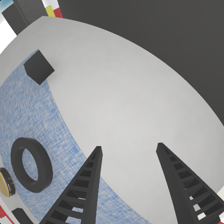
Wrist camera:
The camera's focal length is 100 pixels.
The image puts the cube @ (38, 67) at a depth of 16 centimeters.
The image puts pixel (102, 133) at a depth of 16 centimeters.
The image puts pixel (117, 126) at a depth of 17 centimeters.
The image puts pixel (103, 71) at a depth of 19 centimeters.
